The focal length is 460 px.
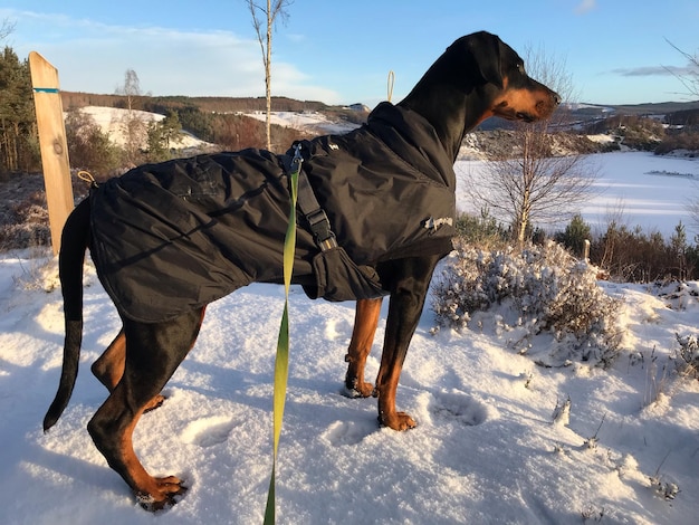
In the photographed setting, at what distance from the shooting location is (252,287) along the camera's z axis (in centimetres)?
519

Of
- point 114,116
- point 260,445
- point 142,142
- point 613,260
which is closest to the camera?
point 260,445

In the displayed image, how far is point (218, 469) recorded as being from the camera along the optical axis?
2.09m

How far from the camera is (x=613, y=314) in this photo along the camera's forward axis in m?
3.88

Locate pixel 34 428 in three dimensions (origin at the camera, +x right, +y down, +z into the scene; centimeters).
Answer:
(-170, 90, 248)

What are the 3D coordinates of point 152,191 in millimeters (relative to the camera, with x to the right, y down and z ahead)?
(-798, -287, 1859)

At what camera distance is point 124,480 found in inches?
79.3

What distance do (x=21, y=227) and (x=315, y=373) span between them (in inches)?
355

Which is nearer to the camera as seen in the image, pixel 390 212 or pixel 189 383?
pixel 390 212

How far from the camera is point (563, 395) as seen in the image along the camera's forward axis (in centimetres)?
315

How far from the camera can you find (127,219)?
1817 mm

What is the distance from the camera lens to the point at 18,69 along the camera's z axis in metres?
19.2

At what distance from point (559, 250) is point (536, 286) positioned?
0.86m

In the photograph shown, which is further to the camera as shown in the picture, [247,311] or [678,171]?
[678,171]

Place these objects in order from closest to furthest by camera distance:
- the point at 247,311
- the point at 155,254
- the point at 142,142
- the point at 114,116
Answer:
the point at 155,254
the point at 247,311
the point at 142,142
the point at 114,116

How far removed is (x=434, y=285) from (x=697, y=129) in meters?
37.9

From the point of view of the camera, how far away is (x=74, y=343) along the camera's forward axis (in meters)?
2.01

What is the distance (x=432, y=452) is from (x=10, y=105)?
23.5 meters

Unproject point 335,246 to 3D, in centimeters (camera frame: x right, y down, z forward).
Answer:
(-6, -7, 202)

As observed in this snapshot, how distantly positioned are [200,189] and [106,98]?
6743 cm

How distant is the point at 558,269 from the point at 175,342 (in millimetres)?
3471

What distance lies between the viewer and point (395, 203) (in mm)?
2064

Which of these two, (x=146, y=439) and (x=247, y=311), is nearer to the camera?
(x=146, y=439)
